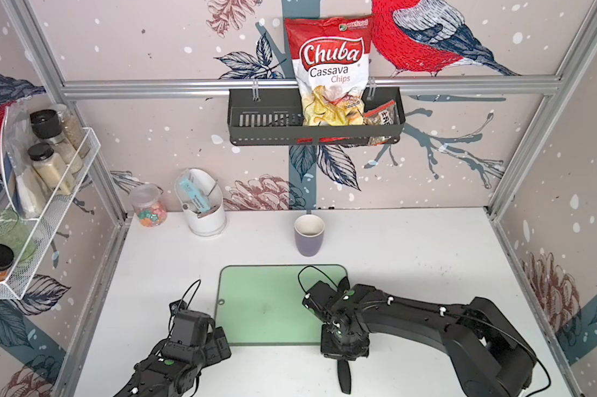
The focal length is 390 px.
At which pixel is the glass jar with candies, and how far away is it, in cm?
(149, 202), 114.8 cm
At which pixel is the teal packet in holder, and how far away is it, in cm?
(199, 200), 106.1 cm
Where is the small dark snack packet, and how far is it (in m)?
(388, 114), 0.876 m
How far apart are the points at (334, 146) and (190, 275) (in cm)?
54.5
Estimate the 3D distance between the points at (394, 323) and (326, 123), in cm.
47.5
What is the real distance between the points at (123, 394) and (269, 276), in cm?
56.2
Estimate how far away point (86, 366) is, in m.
0.922
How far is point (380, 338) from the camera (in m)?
0.949
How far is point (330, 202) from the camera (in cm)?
125.5
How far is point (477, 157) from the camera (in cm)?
116.5
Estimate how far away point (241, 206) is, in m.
1.265
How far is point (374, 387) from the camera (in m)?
0.877
